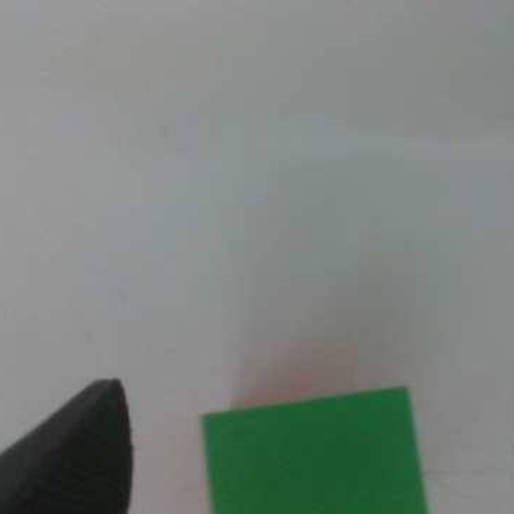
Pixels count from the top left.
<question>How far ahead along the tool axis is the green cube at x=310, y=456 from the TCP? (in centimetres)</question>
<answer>1.7 centimetres</answer>
